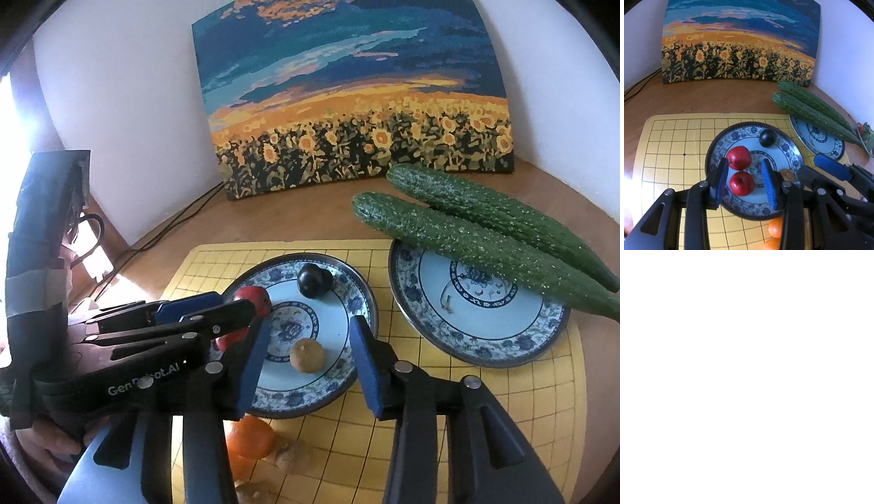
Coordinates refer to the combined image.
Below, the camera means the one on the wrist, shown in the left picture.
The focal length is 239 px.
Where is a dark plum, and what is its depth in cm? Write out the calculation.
Pixel: (312, 281)
Opposite edges: (297, 274), (330, 290)
Size in pixels = √((330 − 297)² + (290 − 274)²) = 37 px
Real size ≈ 3.0 cm
Distance from the camera = focal length × real size ÷ size in pixels = 239 × 3.0 ÷ 37 = 19.4 cm
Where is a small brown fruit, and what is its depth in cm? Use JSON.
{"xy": [307, 355], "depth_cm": 14.7}
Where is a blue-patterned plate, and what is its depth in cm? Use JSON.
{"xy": [345, 289], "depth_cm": 19.5}
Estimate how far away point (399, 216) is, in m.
0.175
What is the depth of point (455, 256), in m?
0.152
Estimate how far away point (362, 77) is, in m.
0.254
